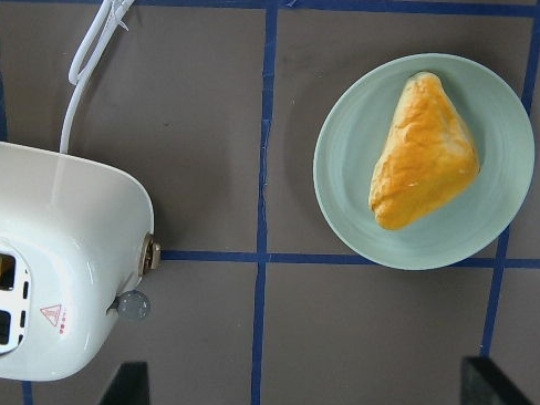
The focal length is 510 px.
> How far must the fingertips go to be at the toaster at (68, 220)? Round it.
0.25 m
